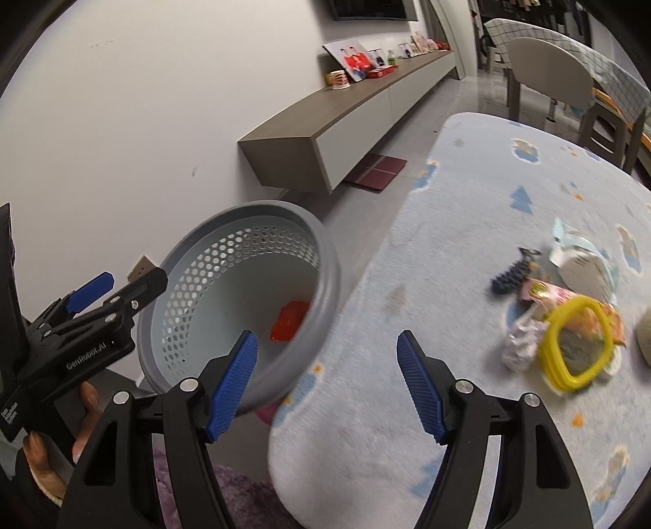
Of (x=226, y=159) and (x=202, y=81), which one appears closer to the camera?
(x=202, y=81)

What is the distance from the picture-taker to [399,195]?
35.96 inches

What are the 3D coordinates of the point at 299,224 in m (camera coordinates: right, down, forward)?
(-0.031, -0.060, 0.278)

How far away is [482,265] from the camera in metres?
0.199

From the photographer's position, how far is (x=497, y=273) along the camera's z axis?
0.625 feet

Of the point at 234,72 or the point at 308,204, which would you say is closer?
the point at 234,72

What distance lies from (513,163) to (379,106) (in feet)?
2.299

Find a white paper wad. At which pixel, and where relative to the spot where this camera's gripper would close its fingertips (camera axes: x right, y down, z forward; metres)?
(519, 346), offset (0.132, 0.011, 0.001)

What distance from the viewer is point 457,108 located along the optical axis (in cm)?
136.4

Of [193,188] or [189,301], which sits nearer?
[189,301]

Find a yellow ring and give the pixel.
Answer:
[575, 342]

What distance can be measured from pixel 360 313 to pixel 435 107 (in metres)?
1.907

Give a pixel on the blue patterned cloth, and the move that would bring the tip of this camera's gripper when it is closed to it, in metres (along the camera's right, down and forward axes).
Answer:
(467, 195), offset (0.165, -0.133, 0.121)

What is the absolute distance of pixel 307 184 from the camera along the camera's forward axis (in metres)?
0.732

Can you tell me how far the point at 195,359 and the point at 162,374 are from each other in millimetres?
105

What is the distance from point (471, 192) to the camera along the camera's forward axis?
25.2 centimetres

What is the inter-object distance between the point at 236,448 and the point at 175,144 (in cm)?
86.7

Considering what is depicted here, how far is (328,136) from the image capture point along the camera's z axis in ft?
2.004

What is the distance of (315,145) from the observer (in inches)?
23.11

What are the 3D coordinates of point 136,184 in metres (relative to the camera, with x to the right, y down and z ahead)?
(-0.516, -0.253, 0.495)
